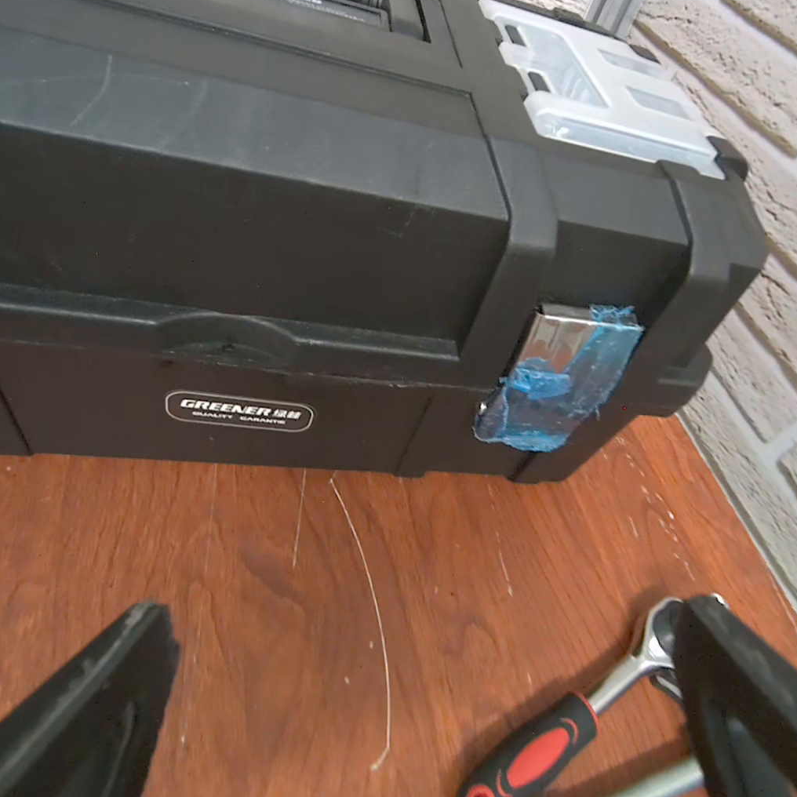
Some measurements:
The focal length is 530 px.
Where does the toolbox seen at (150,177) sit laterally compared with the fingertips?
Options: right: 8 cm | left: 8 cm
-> left: 8 cm
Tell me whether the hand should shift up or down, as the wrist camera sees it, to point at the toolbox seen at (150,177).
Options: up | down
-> up
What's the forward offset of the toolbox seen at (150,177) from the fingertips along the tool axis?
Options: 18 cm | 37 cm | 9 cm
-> 9 cm
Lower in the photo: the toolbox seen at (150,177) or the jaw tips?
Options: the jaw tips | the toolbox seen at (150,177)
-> the jaw tips
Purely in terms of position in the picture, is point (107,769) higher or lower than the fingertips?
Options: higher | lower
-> lower
